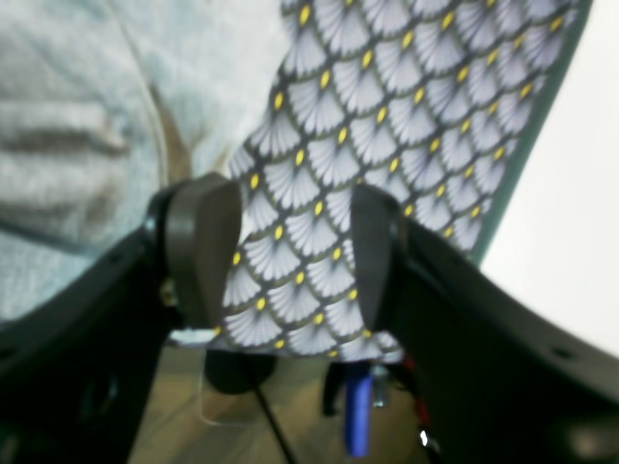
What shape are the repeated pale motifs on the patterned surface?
The pale motifs are shaped like fans or scallops.
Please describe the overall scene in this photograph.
Two dark gripper fingers extend over a surface covered in a dark and pale pattern with yellow dots. A crumpled light grey-blue cloth lies at the left, and a plain white area is visible at the right. Below the edge of the patterned surface, a brownish floor can be seen with a dark cable and some blurry blue, black and red items.
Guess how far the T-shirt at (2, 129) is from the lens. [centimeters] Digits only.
11.6
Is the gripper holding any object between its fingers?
No, the space between the two dark fingers is empty.
